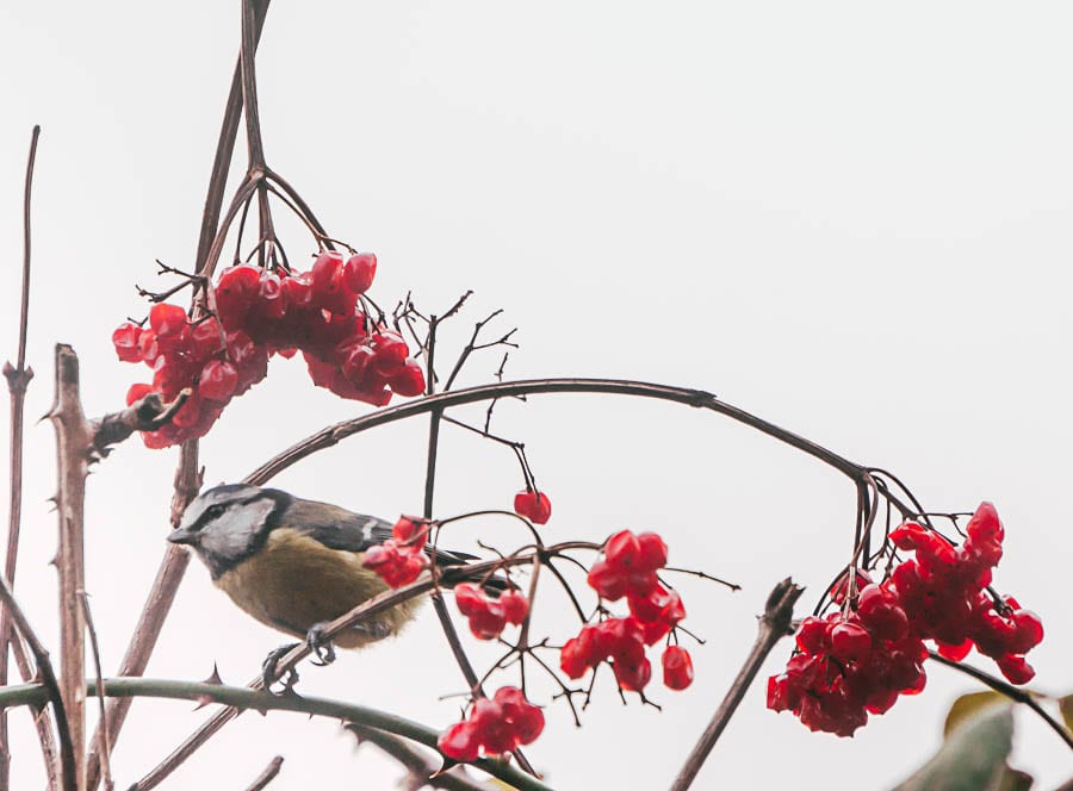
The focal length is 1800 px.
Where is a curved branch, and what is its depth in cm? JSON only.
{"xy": [545, 387], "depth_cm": 55.9}
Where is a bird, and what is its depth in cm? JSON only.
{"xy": [298, 562], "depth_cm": 63.6}
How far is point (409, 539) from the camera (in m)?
0.506
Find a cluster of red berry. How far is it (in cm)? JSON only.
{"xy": [270, 332], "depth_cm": 57.5}
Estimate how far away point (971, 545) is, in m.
0.558
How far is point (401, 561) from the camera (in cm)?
50.4
